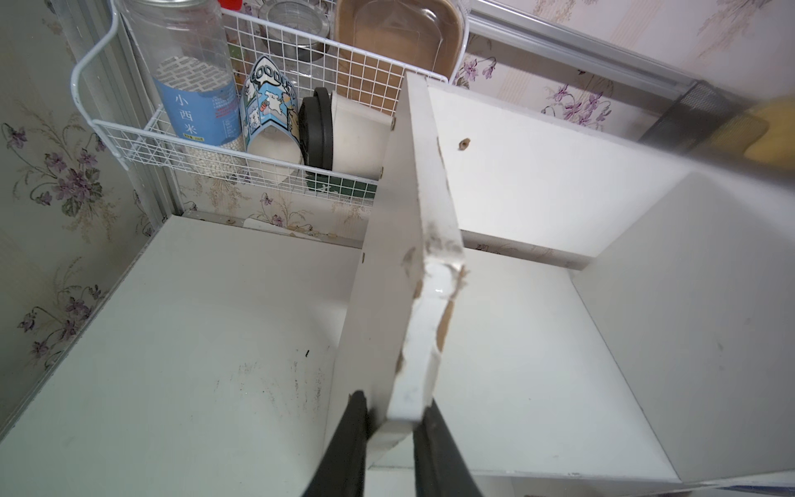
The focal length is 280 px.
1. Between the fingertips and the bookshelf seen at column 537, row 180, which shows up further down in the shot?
the fingertips
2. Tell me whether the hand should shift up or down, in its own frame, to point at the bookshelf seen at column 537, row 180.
up
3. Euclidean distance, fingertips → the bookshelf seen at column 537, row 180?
14.9 centimeters
